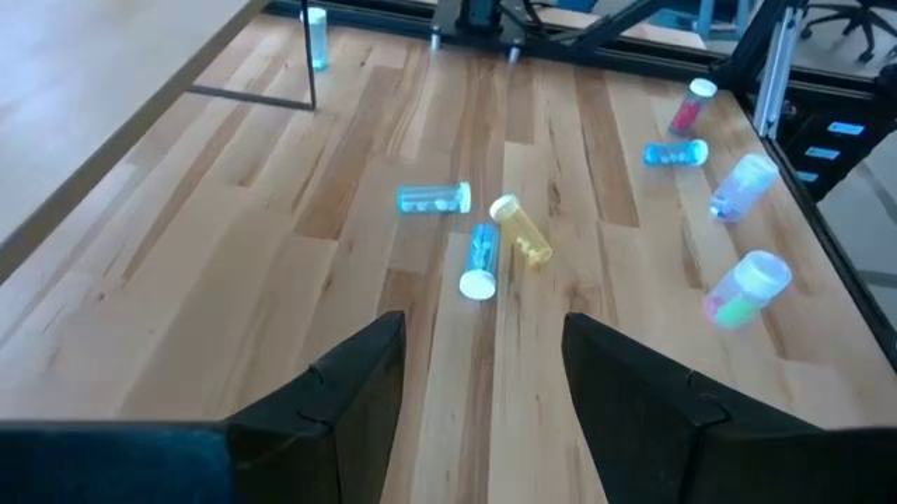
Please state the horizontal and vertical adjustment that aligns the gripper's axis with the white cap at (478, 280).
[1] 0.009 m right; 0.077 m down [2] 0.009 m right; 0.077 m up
1
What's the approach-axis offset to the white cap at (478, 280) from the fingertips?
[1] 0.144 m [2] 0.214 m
2
